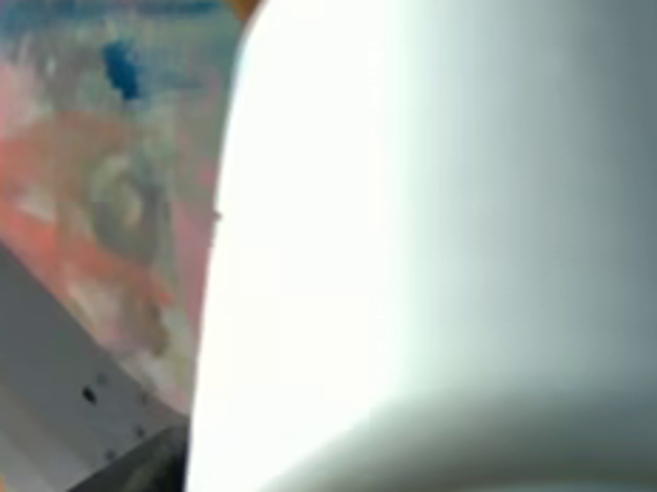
Input: Check which of the surface at (587, 32) and the surface at (325, 456) is farther from the camera.
[1] the surface at (325, 456)
[2] the surface at (587, 32)
Output: 2
Input: From where this photo was taken, how far away is the surface at (510, 177)?
[1] 15.3 inches
[2] 7.1 inches
[3] 3.3 inches
Output: 3
Input: Depth reading at the surface at (561, 106)?
[1] 1.5 inches
[2] 3.5 inches
[3] 2.3 inches
Output: 2
Input: How far away does the surface at (513, 152) sit from the point where this was shot?
[1] 1.4 inches
[2] 0.9 inches
[3] 2.2 inches
[4] 3.4 inches
Output: 4
Input: How far is the surface at (510, 177) to the surface at (587, 32)?
[1] 0.9 inches
[2] 1.3 inches
Output: 1
Input: How long would a straight line from the surface at (561, 106) to the surface at (635, 300) be?
[1] 2.9 inches
[2] 2.0 inches
[3] 1.3 inches
[4] 0.9 inches
Output: 4
